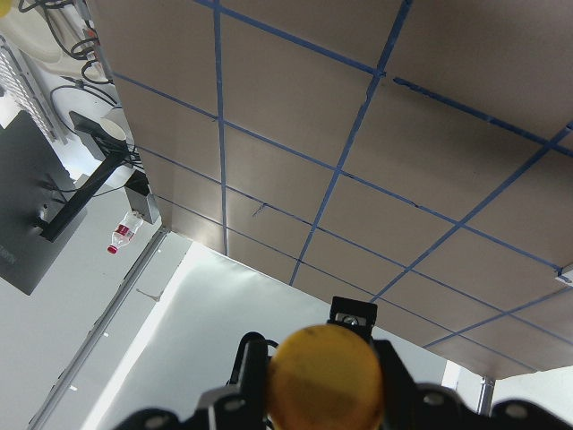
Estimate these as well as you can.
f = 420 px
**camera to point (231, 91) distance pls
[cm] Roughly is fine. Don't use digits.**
Seventy centimetres.

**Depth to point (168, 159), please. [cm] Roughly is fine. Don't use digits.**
Ninety-eight centimetres.

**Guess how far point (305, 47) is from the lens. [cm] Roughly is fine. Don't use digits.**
Fifty-six centimetres.

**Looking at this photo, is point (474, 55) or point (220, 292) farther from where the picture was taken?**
Point (220, 292).

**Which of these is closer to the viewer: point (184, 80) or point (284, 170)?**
Point (184, 80).

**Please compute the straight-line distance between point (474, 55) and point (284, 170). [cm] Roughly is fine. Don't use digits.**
Forty-three centimetres.

